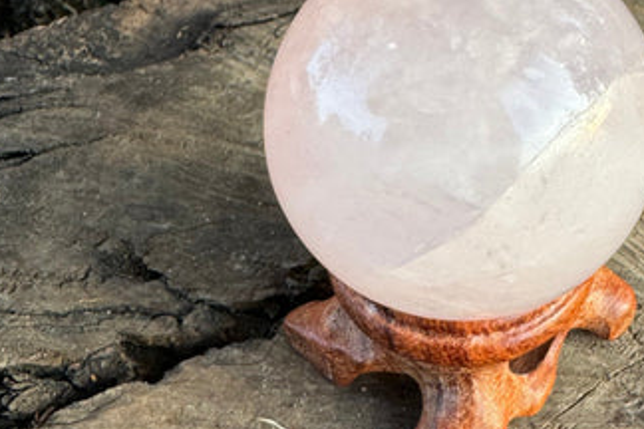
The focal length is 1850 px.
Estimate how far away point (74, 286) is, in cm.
32.0
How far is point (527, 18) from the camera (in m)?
0.276
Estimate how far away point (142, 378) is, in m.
0.311
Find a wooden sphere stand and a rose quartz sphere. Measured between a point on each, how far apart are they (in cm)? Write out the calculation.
Wooden sphere stand: at (460, 364), depth ≈ 30.5 cm
Rose quartz sphere: at (464, 122), depth ≈ 26.9 cm
Offset in the image plane ≈ 3.9 cm
Depth offset = 30.5 - 26.9 = 3.6 cm
Total distance = sqrt(offset in the image plane^2 + depth offset^2) = sqrt(3.9^2 + 3.6^2) = 5.3 cm
